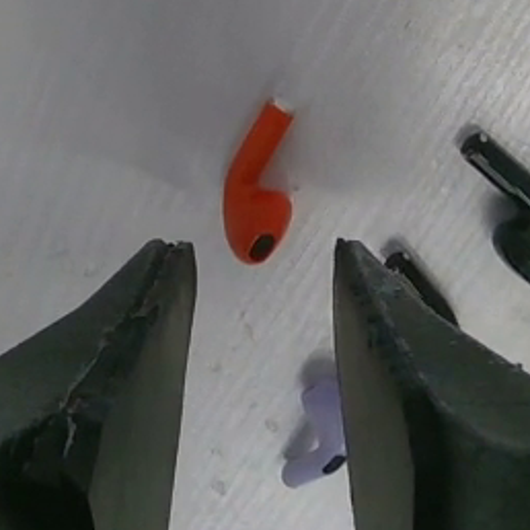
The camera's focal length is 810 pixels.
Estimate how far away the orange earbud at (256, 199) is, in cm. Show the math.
True span ≈ 3.0 cm
Opposite edges: (255, 264), (258, 118)
Span in pixels = √((258 - 255)² + (264 - 118)²) = 146 px
Distance from the camera = focal length × true span / span in pixels = 810 × 3.0 / 146 = 16.6 cm
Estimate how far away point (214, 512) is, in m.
0.200
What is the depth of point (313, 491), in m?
0.196
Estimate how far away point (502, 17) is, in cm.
14.9
